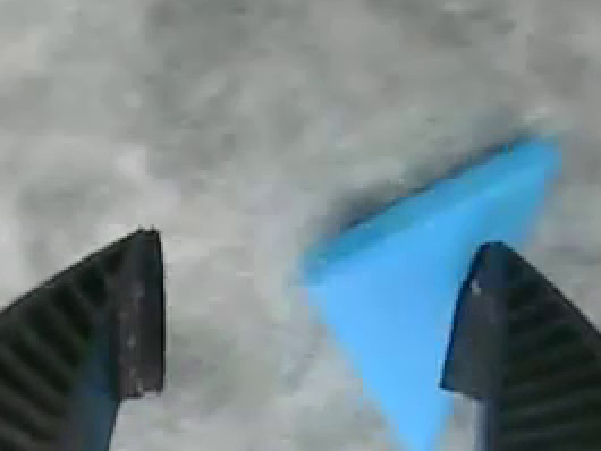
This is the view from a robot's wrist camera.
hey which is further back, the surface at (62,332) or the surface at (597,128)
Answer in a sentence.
My answer is the surface at (597,128).
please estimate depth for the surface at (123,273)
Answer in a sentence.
The depth is 113 millimeters.
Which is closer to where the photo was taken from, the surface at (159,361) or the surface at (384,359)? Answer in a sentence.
The surface at (159,361) is the nearer one.
